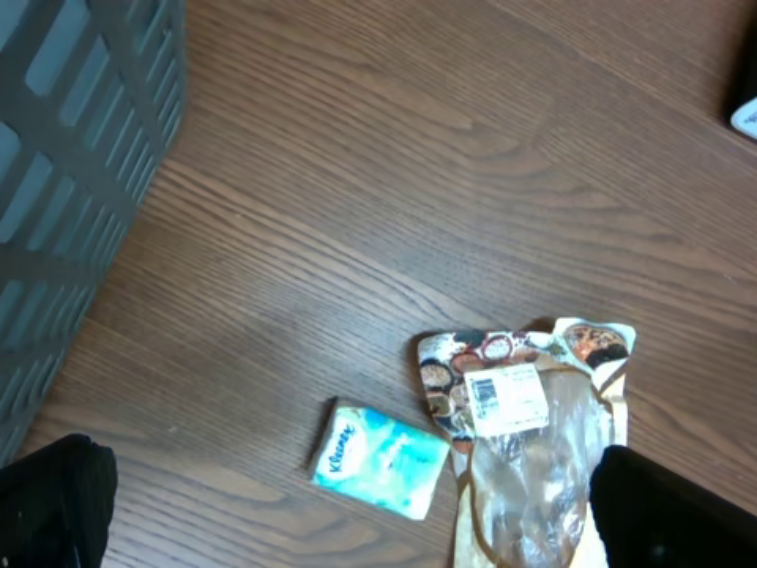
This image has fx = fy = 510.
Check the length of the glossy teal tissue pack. 7.5 cm
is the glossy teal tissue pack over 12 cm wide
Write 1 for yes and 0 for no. 0
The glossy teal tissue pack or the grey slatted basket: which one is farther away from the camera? The glossy teal tissue pack
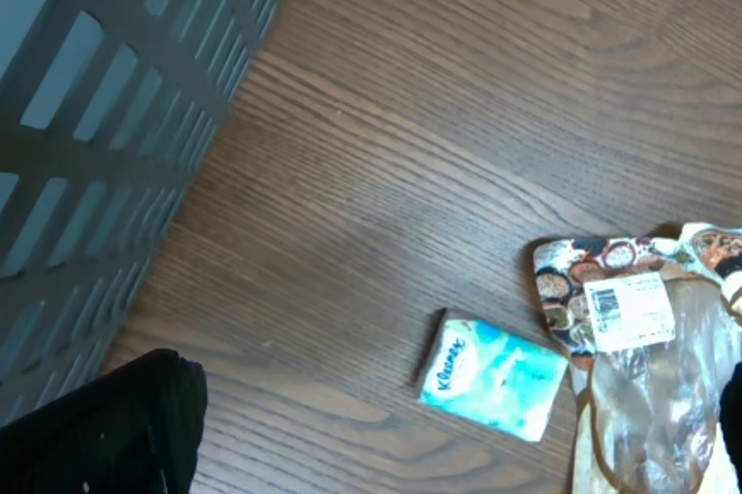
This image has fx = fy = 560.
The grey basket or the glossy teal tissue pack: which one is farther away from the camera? The glossy teal tissue pack
